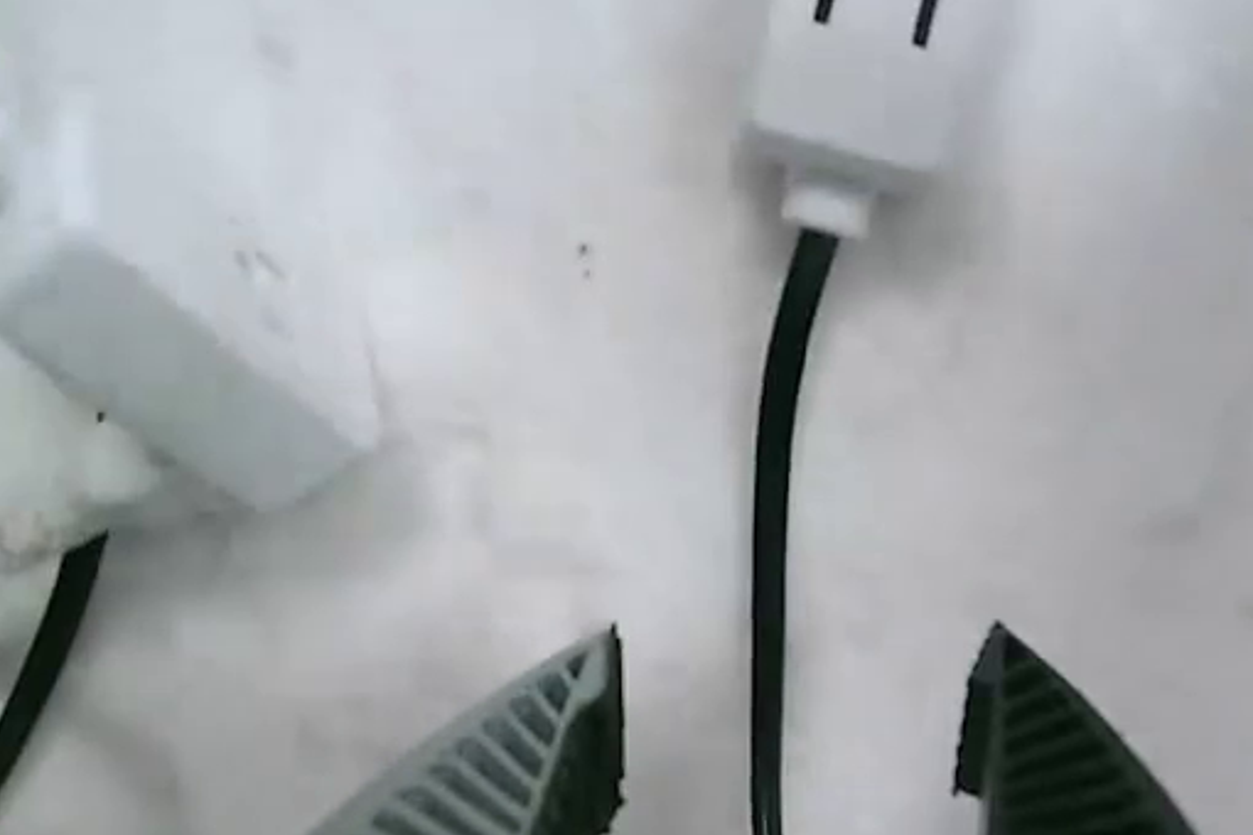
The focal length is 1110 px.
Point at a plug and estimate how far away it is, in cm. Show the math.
Pixel: (853, 92)
Opposite edges: (768, 33), (953, 60)
Apparent size = sqrt((953 - 768)^2 + (60 - 33)^2) = 187 px
Real size: about 2.3 cm
Depth = focal length * real size / apparent size = 1110 * 2.3 / 187 = 13.7 cm
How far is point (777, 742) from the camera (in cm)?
16.4
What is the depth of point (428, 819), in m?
0.096
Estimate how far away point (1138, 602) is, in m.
0.157
